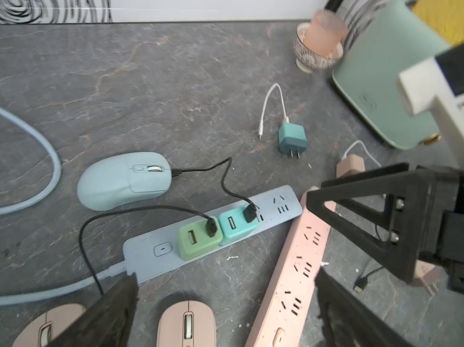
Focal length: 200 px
If they were matching objects, which would take up fewer pixels in this wrist-camera shot, the teal adapter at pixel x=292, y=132 or the teal charger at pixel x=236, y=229?
the teal adapter
Suppose the image is a map with north at the top. Is the beige mouse at pixel x=188, y=320 north of the pale blue wireless mouse at pixel x=129, y=177?
no
Suppose the teal charger got nudged directly away from the pale blue wireless mouse at pixel x=129, y=177. Would it move to the left or right in the image?
right
In the camera's view, would moving the gripper a little to the right bring it sideways nearer to the teal adapter?
yes
Ignoring the half of the frame that the pale blue wireless mouse at pixel x=129, y=177 is in, which half remains to look at, left or right?
right
Suppose the teal adapter is rotated so it points at the beige mouse at pixel x=188, y=320. Does it then point left or right in the camera's view?
left
